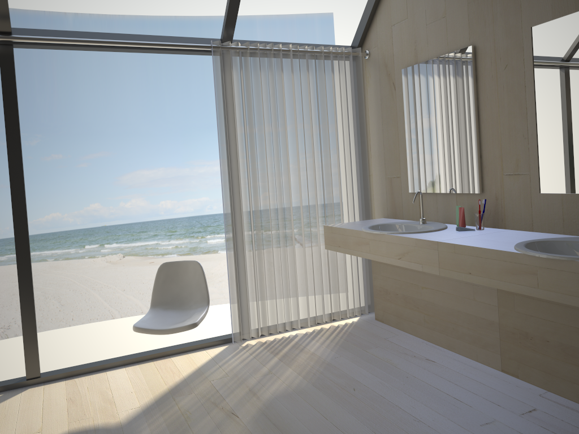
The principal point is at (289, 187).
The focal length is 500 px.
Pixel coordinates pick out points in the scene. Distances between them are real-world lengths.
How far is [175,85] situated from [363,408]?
474 inches

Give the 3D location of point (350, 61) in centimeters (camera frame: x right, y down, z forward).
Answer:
(47, -97, 384)

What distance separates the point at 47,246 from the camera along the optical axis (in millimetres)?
12313

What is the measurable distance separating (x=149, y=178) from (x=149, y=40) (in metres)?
10.3

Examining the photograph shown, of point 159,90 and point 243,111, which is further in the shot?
point 159,90

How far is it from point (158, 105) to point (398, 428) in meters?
12.1

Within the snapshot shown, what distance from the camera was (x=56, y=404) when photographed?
273cm

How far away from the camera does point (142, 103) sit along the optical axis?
13134 mm

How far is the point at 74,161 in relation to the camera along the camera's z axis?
12588mm

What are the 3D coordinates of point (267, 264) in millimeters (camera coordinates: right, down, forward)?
(-160, 557, 3582)

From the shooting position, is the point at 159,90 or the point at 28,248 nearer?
the point at 28,248

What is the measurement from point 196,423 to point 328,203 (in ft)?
6.13

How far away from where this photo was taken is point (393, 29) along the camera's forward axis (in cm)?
361

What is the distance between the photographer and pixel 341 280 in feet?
12.6

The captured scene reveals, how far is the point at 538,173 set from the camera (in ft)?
8.58

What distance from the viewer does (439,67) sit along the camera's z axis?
318cm

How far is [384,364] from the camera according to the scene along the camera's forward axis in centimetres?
297

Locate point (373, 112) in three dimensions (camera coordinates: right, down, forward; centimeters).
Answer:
(65, -58, 390)

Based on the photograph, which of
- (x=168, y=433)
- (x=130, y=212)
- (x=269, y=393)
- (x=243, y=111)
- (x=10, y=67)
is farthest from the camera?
(x=130, y=212)

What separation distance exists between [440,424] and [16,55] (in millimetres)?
12866

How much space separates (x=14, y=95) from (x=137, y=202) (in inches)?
411

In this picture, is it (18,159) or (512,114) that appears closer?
(512,114)

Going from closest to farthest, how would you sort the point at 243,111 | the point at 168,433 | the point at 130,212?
1. the point at 168,433
2. the point at 243,111
3. the point at 130,212
